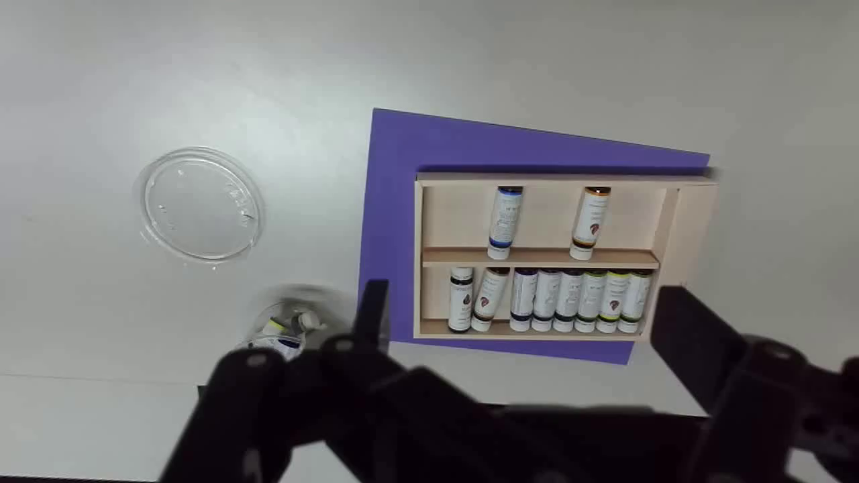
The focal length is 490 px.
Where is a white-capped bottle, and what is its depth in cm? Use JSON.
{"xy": [508, 195], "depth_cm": 46.4}
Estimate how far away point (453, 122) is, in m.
0.459
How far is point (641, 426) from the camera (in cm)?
9.2
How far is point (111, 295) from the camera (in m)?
0.528
